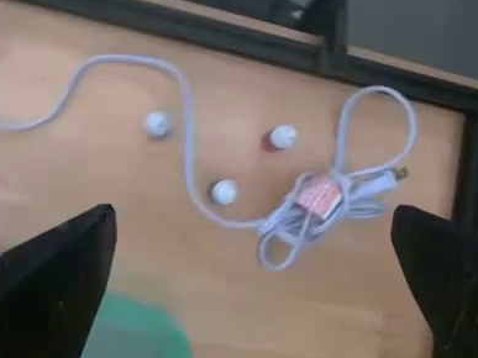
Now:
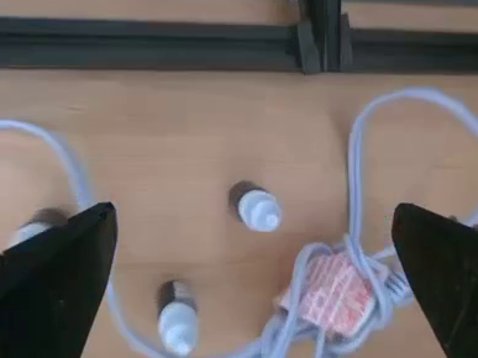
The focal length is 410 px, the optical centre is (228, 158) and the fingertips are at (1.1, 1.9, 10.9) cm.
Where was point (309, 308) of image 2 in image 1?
[302, 196]
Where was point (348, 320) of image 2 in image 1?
[325, 205]
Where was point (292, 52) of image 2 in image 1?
[315, 59]
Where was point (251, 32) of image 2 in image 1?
[294, 44]
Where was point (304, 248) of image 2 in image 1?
[303, 173]
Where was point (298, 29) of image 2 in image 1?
[321, 49]
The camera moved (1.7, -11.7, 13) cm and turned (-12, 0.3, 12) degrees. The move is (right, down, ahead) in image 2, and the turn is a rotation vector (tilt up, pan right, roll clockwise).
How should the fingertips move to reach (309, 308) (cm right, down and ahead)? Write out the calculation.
Match in image 1: (302, 196)
Lens distortion: small
With the camera's turn undone = (302, 196) rotated by (12, -0.3, -12) degrees = (298, 94)
Parallax in y = 94 - 308 = -214 px
Pixels from centre = 94 - 158 = -64 px
Depth = (focal length · move down - pixels from centre · move ahead) / parallax = (410 · (-11.7) - (-64) · 13) / (-214) = (-4797 - (-832)) / (-214) = -3965 / (-214) = 18.5 cm
Right of the camera = (x - centre x) · depth / focal length = (309 - 228) · 18.5 / 410 = 3.7 cm
Down from the camera = (y - centre y) · depth / focal length = (308 - 158) · 18.5 / 410 = 6.8 cm
Offset = (right, down, depth) - fingertips = (3.7, 6.8, 18.5) - (1.1, 1.9, 10.9) = (2.6, 4.9, 7.6) cm
Between the fingers? no
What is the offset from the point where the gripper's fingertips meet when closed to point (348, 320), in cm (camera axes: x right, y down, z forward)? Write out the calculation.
Match in image 1: (325, 205)
Lens distortion: small
With the camera's turn undone = (325, 205) rotated by (12, -0.3, -12) degrees = (322, 98)
Parallax in y = 98 - 320 = -222 px
Pixels from centre = 98 - 158 = -60 px
Depth = (focal length · move down - pixels from centre · move ahead) / parallax = (410 · (-11.7) - (-60) · 13) / (-222) = (-4797 - (-780)) / (-222) = -4017 / (-222) = 18.1 cm
Right of the camera = (x - centre x) · depth / focal length = (348 - 228) · 18.1 / 410 = 5.3 cm
Down from the camera = (y - centre y) · depth / focal length = (320 - 158) · 18.1 / 410 = 7.2 cm
Offset = (right, down, depth) - fingertips = (5.3, 7.2, 18.1) - (1.1, 1.9, 10.9) = (4.2, 5.3, 7.2) cm
Between the fingers? no
